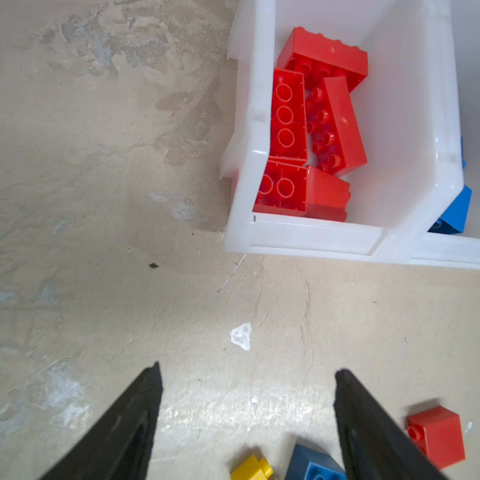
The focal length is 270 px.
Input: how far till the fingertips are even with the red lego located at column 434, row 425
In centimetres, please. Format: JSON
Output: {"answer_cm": 6.0}
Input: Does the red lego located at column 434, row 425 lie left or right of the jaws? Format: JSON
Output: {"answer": "right"}
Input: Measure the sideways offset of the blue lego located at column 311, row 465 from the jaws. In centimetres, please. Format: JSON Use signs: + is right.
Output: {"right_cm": 4.1}
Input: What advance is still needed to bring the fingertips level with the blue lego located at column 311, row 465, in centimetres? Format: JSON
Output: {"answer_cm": 2.9}
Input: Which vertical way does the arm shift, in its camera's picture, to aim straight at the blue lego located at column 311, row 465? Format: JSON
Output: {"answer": "down"}
